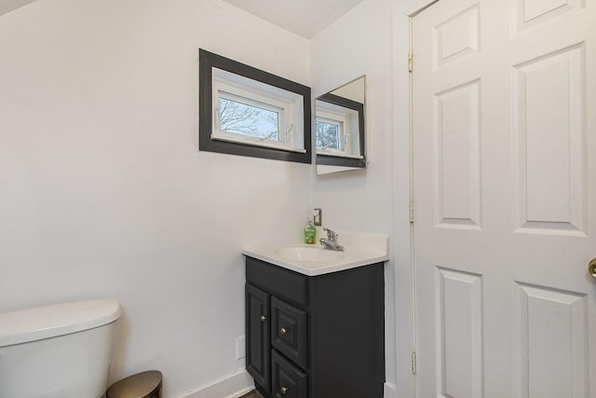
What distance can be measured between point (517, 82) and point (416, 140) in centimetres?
42

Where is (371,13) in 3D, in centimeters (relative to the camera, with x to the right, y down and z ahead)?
(41, -104, 158)

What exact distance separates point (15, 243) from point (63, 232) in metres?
0.15

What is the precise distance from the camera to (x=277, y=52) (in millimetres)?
1864

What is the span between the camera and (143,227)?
136 cm

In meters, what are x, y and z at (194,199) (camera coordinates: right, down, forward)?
(-0.56, 0.00, 1.50)

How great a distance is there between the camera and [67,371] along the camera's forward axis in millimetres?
986

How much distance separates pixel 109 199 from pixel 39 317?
504 mm

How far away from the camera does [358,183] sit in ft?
5.40

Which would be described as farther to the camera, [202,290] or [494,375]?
[202,290]

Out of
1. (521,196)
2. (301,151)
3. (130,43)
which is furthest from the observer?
(301,151)

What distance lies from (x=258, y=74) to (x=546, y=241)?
1.63 meters

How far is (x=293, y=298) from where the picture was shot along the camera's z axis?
127 centimetres

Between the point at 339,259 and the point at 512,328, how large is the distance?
0.72 m

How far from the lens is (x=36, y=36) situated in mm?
1147

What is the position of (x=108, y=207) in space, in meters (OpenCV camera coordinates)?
(-0.86, 0.04, 1.28)

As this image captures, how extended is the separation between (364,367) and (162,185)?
1.34 meters

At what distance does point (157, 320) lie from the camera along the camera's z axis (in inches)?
54.8

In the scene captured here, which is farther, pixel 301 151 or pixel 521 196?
pixel 301 151

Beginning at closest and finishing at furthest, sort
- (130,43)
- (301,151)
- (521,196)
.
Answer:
(521,196) < (130,43) < (301,151)

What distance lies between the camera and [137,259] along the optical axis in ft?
4.40

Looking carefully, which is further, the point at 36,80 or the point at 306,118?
the point at 306,118

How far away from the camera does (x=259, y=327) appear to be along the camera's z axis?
151 centimetres
